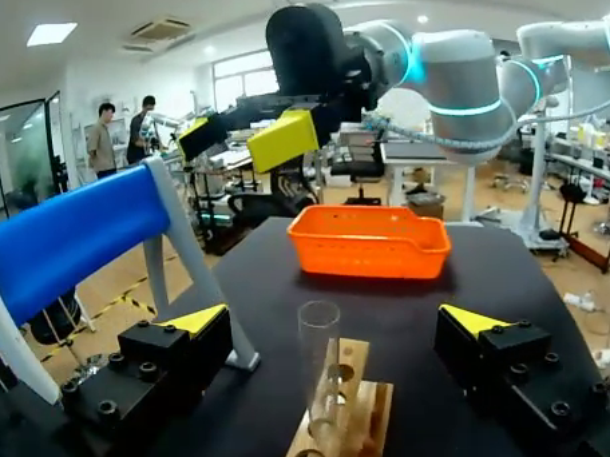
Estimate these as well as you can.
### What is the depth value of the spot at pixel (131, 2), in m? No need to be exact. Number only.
1.8

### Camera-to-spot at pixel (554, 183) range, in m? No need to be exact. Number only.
3.3

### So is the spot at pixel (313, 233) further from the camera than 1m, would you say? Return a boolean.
false

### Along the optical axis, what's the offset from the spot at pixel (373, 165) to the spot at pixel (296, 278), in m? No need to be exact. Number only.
-2.0

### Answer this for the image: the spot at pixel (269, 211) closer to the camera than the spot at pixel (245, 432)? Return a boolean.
false

